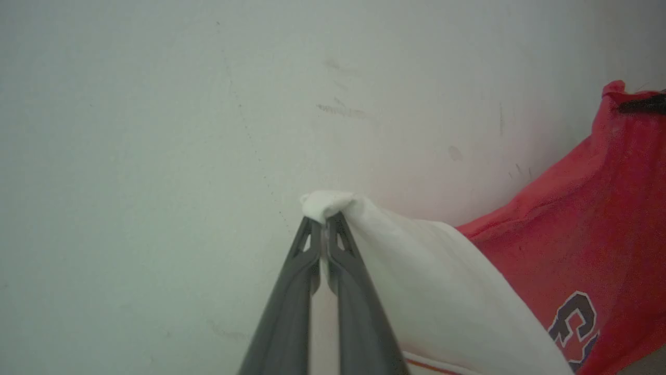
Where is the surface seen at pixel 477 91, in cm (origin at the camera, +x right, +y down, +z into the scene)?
(11.4, -6.9, 19.8)

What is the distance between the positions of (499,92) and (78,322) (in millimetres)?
311

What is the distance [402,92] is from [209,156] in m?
0.131

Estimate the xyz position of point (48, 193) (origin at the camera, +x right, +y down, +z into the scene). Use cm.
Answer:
(-13.5, 0.6, 11.7)

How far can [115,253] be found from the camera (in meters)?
0.128

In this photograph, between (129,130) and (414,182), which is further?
(414,182)

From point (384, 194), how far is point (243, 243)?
95 millimetres

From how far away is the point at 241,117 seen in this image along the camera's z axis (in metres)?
0.147

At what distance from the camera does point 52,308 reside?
0.121m

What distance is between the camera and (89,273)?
12.5cm

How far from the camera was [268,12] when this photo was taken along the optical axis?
0.152 metres

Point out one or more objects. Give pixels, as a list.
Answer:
- garment (567, 245)

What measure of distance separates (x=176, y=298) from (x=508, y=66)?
0.945 ft

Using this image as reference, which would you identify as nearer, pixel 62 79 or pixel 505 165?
pixel 62 79

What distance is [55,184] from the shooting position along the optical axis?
0.383ft

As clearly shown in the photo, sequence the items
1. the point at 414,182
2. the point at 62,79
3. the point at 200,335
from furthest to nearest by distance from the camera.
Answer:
the point at 414,182
the point at 200,335
the point at 62,79

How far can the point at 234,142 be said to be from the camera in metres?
0.145

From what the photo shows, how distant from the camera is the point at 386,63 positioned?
175 mm
